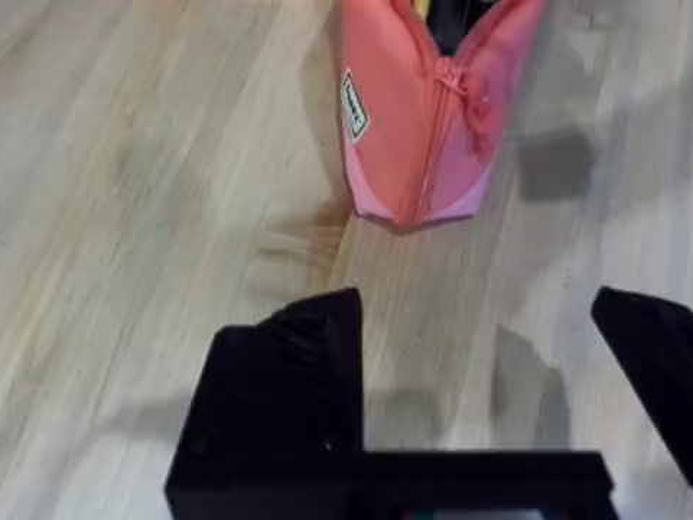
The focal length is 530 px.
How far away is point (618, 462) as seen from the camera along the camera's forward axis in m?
0.289

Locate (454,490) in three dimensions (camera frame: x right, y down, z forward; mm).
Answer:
(18, 39, 88)

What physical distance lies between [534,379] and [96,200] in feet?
0.896

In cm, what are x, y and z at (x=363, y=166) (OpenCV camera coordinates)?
(0.9, -5.2, 29.6)

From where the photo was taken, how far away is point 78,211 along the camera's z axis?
30.5cm

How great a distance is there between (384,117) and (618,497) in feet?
0.791

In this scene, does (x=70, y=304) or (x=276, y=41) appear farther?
(x=276, y=41)

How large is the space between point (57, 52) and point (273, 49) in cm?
13.4

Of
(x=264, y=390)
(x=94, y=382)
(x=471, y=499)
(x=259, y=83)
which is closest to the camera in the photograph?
(x=471, y=499)

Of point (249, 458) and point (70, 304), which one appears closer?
point (249, 458)

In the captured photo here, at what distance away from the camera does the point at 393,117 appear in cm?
26.6

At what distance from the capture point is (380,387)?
29.0 cm

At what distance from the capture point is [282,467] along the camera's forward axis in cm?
9.8

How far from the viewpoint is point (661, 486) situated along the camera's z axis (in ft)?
0.940

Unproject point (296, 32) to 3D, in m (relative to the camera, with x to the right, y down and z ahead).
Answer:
(-0.033, -0.152, 0.354)

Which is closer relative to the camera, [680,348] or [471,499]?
[471,499]

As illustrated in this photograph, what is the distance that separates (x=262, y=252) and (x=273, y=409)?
0.650ft

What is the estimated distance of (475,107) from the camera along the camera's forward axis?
25.0 centimetres

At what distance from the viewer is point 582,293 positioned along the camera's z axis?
316mm

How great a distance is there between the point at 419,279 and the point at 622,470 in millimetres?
154

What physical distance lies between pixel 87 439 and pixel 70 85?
0.210 metres

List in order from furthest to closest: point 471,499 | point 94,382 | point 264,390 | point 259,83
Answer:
point 259,83 → point 94,382 → point 264,390 → point 471,499

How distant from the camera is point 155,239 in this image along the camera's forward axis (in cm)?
30.4
